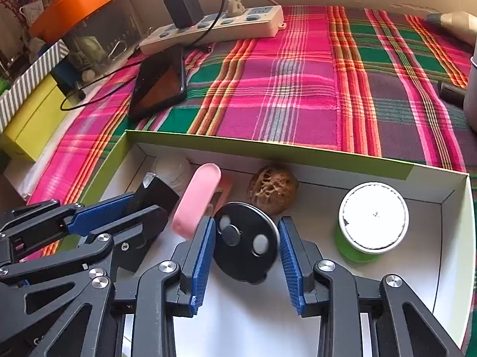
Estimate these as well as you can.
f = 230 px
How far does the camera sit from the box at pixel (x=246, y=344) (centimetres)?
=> 9.5 cm.
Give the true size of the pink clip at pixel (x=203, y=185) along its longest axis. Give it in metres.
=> 0.047 m.
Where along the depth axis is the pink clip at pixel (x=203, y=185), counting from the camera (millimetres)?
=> 130 mm.
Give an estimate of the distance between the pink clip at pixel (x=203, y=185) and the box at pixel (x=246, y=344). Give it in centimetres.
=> 9.5 cm.
